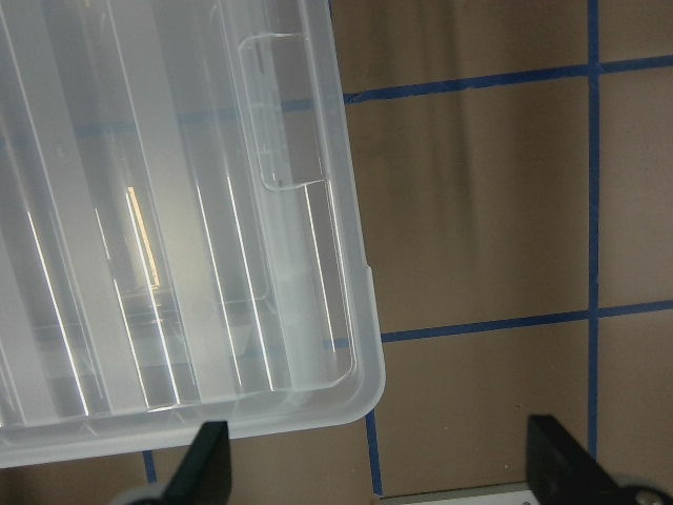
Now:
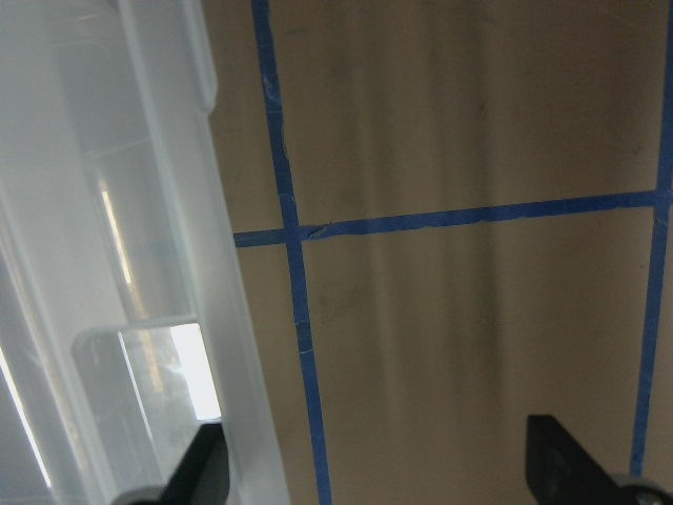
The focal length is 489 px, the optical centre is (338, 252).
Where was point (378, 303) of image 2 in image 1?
[397, 152]
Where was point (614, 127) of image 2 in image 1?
[554, 20]
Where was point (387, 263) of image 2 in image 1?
[403, 121]
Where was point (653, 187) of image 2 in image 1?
[586, 62]
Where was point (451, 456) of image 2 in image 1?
[452, 276]
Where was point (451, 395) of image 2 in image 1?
[451, 224]
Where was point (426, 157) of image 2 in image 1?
[429, 42]
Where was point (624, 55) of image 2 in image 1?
out of view
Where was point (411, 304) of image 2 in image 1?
[421, 152]
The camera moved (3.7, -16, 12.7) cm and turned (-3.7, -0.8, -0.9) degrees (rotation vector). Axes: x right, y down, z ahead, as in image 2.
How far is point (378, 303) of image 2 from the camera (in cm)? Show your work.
Same point in image 1: (397, 152)
Lens distortion: small
Without the rotation = (397, 152) rotated by (3.7, 0.8, 0.9) degrees = (407, 119)
Disparity in y = 119 − 303 = -184 px
Pixels from centre = 119 − 252 = -133 px
Depth = (focal length × move down − pixels from centre × move ahead) / disparity = (489 × (-16) − (-133) × 12.7) / (-184) = (-7824 − (-1689.1)) / (-184) = -6134.9 / (-184) = 33.3 cm
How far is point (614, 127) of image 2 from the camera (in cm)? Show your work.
Same point in image 1: (554, 20)
Lens distortion: small
Without the rotation = (554, 20) rotated by (3.7, 0.8, 0.9) degrees = (574, -18)
Disparity in y = -18 − 127 = -145 px
Pixels from centre = -18 − 252 = -270 px
Depth = (focal length × move down − pixels from centre × move ahead) / disparity = (489 × (-16) − (-270) × 12.7) / (-145) = (-7824 − (-3429)) / (-145) = -4395 / (-145) = 30.3 cm
